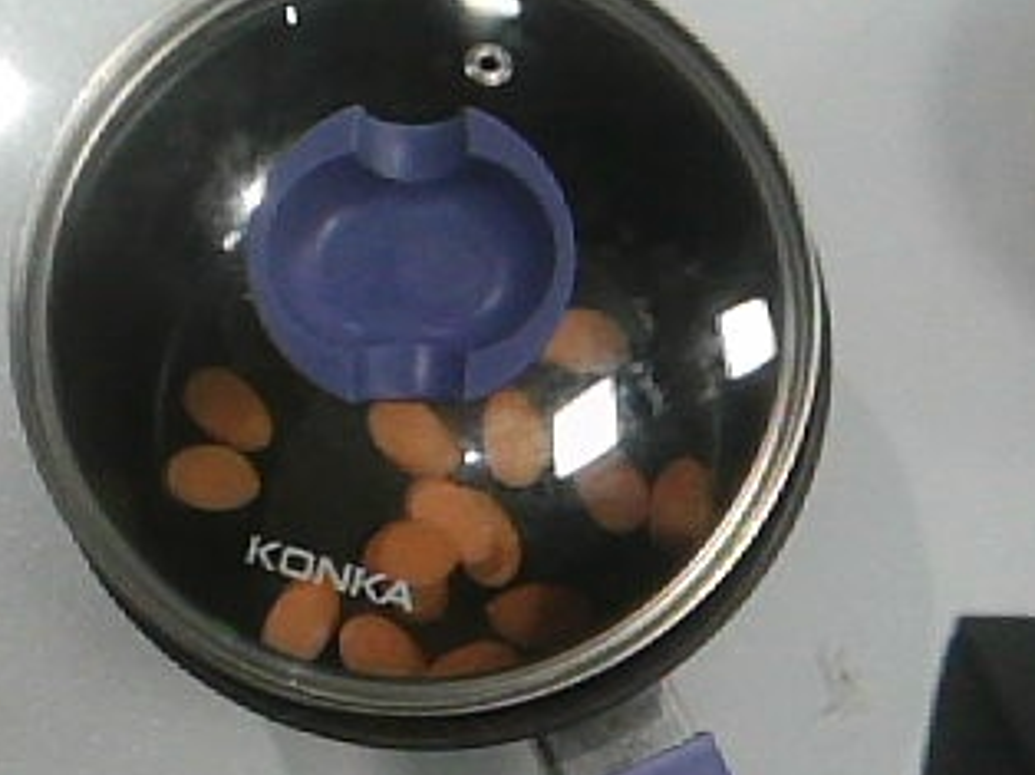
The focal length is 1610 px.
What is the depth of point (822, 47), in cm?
46.1
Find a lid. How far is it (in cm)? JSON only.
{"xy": [420, 308], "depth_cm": 30.5}
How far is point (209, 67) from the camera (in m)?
0.367
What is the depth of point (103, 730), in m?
0.416
